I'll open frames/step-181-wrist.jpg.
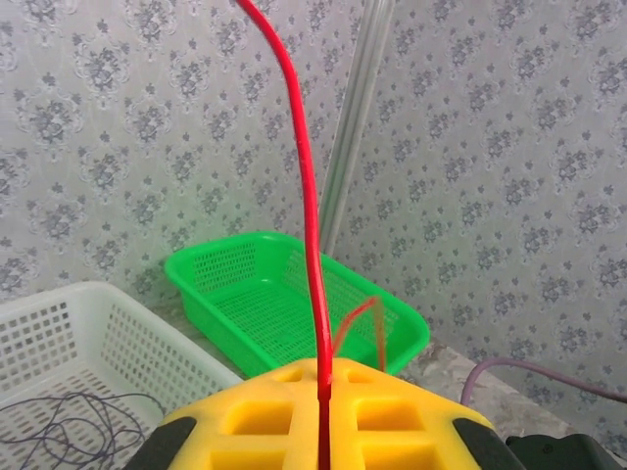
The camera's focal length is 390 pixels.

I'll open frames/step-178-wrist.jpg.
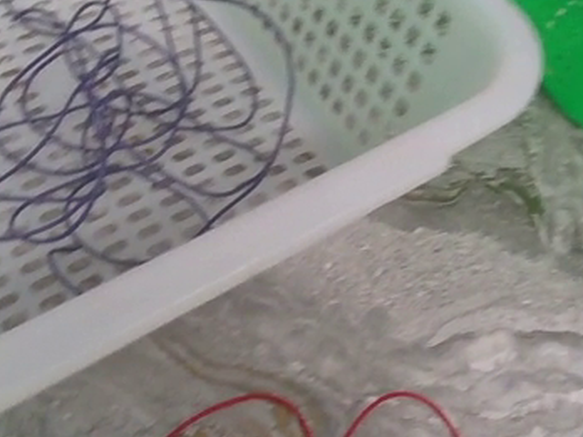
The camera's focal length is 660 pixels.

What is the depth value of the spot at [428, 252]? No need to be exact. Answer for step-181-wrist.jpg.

774 mm.

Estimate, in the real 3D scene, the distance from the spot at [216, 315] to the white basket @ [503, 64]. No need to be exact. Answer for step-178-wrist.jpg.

148 mm.

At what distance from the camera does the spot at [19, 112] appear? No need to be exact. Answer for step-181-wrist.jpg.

420 mm.

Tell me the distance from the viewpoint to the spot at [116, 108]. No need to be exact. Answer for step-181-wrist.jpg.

490 mm.

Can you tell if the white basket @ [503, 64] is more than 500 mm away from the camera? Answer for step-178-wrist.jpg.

No.

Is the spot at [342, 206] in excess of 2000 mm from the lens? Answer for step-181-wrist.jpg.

No.

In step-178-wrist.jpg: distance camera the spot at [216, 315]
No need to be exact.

275 mm.

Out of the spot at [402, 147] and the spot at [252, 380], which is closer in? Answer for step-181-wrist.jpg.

The spot at [252, 380].

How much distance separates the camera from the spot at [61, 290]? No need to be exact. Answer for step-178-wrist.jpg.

270 mm.

